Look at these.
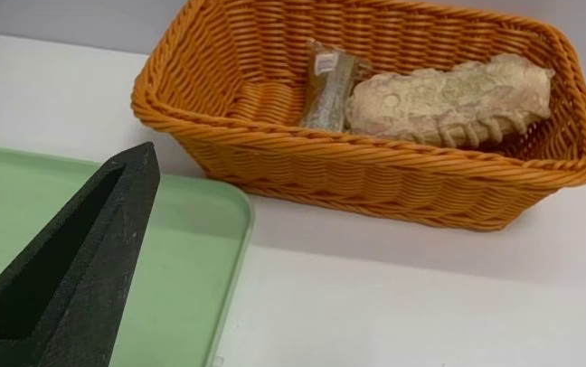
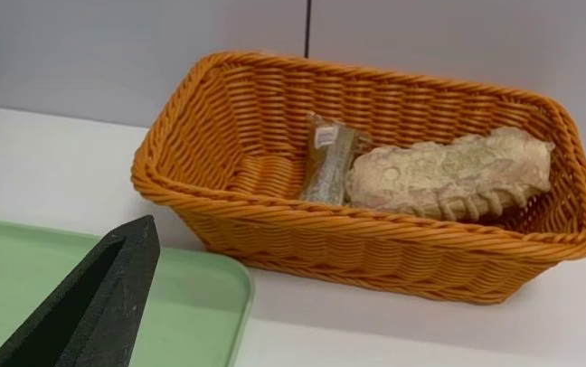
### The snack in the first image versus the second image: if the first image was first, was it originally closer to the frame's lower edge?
No.

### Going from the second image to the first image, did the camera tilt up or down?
Down.

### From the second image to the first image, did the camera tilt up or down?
Down.

